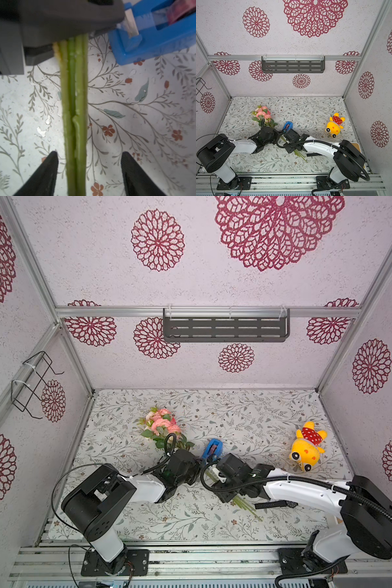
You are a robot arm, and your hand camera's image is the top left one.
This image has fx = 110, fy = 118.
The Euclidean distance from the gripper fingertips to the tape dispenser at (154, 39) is 12 cm.
